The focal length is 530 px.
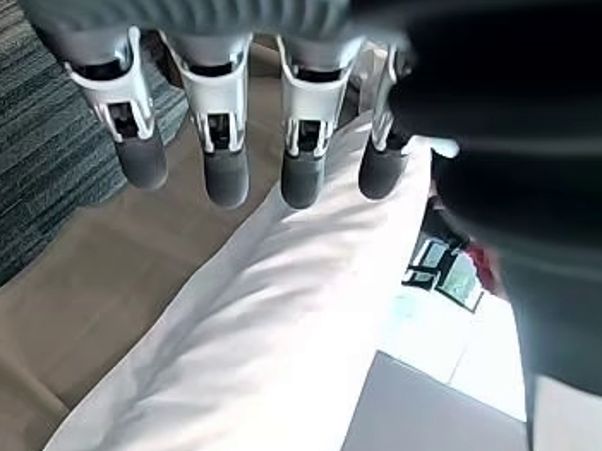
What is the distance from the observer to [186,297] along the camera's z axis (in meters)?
0.546

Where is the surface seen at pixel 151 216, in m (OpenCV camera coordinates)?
(-0.178, -0.009, 0.648)

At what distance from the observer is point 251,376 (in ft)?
1.611

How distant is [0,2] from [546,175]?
81.5 centimetres

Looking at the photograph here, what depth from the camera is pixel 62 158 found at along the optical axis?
88.8 cm

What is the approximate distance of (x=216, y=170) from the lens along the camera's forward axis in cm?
16.1

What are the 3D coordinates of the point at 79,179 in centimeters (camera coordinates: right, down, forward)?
(-37.3, -7.5, 93.1)

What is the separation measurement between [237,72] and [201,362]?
1.338ft

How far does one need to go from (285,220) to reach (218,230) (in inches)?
3.20

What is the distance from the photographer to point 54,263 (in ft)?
1.935

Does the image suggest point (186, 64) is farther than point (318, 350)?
No

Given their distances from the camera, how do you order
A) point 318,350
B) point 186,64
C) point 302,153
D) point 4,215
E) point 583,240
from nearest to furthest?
point 583,240
point 186,64
point 302,153
point 318,350
point 4,215

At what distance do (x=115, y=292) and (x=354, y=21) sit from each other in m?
0.539

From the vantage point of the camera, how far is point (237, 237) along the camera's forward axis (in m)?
0.625

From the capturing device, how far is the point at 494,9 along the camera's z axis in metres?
0.061

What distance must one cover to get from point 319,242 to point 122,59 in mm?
499

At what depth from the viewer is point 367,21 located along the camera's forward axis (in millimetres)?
72

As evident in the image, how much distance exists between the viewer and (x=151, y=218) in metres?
0.646

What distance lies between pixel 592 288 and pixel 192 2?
2.52 inches

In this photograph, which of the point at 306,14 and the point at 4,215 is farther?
the point at 4,215

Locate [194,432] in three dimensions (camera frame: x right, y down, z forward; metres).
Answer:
(-0.092, 0.177, 0.438)

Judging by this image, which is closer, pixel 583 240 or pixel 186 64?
pixel 583 240

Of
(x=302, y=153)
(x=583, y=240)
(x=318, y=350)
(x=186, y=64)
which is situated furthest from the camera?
(x=318, y=350)
